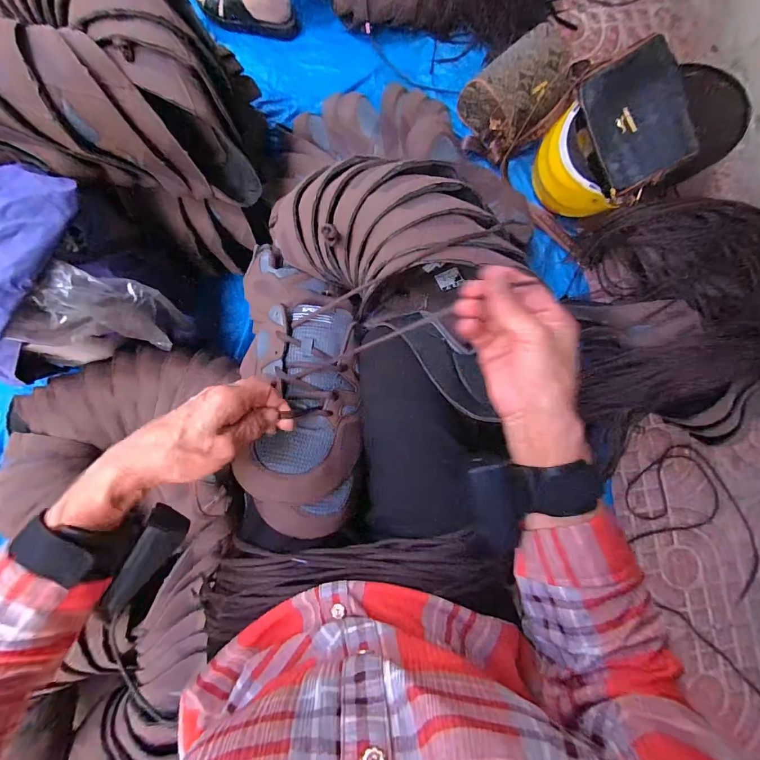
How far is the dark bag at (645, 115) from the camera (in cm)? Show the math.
Opposite edges: (619, 58), (662, 177)
Real size ≈ 22.2 cm
Size in the image = √((662 − 619)² + (177 − 58)²) = 127 px
Focal length ≈ 380 px
Depth = focal length × real size / size in the image = 380 × 22.2 / 127 = 66.4 cm
